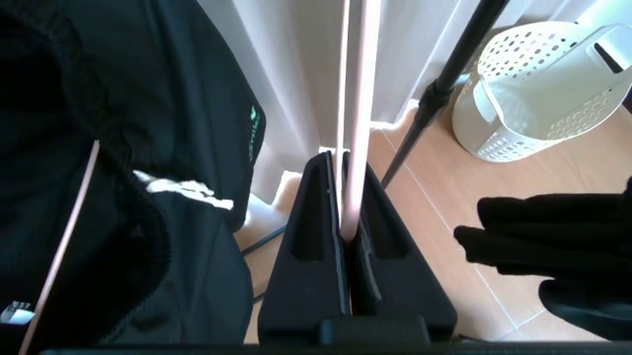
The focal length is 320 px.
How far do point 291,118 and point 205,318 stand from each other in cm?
40.9

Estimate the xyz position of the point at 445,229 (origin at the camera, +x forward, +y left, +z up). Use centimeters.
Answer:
(109.7, -45.3, -17.7)

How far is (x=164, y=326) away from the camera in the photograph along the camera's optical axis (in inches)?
10.16

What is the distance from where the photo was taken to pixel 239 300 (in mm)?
497

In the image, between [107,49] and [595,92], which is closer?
[107,49]

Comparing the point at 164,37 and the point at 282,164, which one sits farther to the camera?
the point at 282,164

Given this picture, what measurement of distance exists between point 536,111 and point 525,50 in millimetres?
220

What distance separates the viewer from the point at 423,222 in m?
1.111

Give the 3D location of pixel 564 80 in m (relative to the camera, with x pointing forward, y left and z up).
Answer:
(1.031, -0.813, 0.315)

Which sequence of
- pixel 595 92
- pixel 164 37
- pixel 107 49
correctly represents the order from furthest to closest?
pixel 595 92
pixel 164 37
pixel 107 49

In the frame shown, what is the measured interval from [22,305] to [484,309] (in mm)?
1153

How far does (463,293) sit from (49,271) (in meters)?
1.107

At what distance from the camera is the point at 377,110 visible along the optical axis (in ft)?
3.610

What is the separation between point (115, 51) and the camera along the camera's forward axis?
0.722 feet

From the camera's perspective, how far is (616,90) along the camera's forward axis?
87.7 centimetres

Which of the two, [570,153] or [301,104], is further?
[570,153]

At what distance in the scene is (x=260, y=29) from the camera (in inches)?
16.09

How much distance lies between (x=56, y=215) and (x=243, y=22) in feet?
0.880

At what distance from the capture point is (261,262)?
1.134 m

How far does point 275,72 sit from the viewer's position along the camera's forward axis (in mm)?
501

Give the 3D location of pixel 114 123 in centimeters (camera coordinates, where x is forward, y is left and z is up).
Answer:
(21.7, 13.5, 3.7)

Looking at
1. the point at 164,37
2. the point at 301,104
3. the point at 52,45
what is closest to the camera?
the point at 52,45

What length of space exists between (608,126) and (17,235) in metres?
1.584
